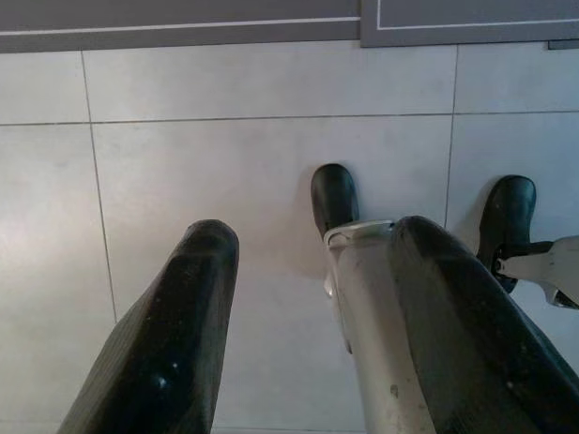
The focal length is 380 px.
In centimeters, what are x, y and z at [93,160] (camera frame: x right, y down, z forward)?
(-32.2, -9.2, 61.6)

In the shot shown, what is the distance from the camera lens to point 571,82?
0.566 metres

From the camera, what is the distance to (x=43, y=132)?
0.609m

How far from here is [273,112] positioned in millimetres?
590

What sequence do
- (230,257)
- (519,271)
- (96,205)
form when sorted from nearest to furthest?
(230,257) < (519,271) < (96,205)

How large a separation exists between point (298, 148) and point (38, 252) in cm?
48.9

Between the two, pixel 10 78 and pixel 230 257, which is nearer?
pixel 230 257

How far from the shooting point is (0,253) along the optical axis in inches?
25.93

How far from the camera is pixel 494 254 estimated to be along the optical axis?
601mm

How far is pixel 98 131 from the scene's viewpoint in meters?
0.605

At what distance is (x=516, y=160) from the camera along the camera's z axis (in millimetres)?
593

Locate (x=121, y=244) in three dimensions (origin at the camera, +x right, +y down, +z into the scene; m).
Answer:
(-0.289, 0.047, 0.647)

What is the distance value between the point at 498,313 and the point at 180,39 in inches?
24.09

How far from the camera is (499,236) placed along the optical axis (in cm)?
59.4

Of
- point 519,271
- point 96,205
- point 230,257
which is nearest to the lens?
point 230,257

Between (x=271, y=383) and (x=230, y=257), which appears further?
(x=271, y=383)

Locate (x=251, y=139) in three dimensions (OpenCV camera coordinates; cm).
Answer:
(-6.0, -12.3, 59.9)

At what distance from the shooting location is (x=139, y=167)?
24.24 inches

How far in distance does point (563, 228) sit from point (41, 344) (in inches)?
36.67

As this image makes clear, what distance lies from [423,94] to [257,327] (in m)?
0.472

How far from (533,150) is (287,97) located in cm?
39.1

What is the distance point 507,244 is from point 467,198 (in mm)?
92

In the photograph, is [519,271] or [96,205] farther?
[96,205]
